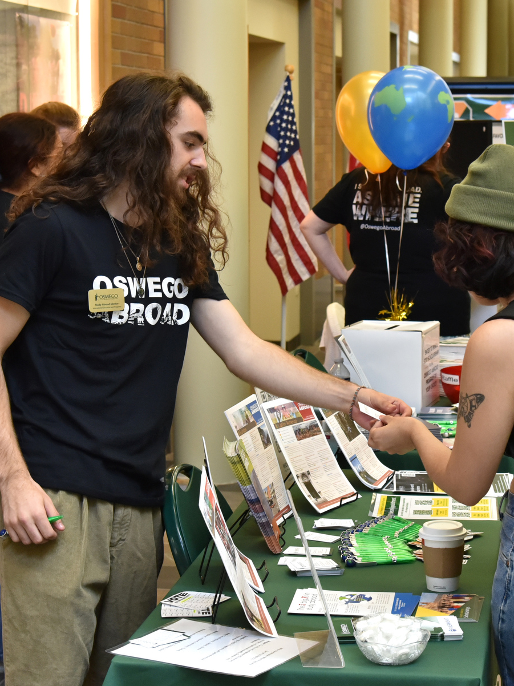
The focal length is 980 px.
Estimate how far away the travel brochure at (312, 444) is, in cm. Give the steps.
Endpoints: (258, 389), (324, 512)
Real span ≈ 38.4 cm
Span in pixels = √((324 - 258)² + (512 - 389)²) = 140 px
Distance = focal length · real span / span in pixels = 980 · 38.4 / 140 = 268.8 cm
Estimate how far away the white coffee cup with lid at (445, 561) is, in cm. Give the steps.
Endpoints: (443, 520), (440, 592)
Real span ≈ 14.9 cm
Span in pixels = √((443 - 440)² + (592 - 520)²) = 72 px
Distance = focal length · real span / span in pixels = 980 · 14.9 / 72 = 202.8 cm
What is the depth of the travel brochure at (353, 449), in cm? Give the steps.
Endpoints: (324, 409), (383, 486)
Real span ≈ 29.1 cm
Span in pixels = √((383 - 324)² + (486 - 409)²) = 97 px
Distance = focal length · real span / span in pixels = 980 · 29.1 / 97 = 294.0 cm
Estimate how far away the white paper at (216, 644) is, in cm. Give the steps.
Endpoints: (109, 652), (298, 649)
Real span ≈ 32.8 cm
Span in pixels = √((298 - 109)² + (652 - 649)²) = 189 px
Distance = focal length · real span / span in pixels = 980 · 32.8 / 189 = 170.1 cm
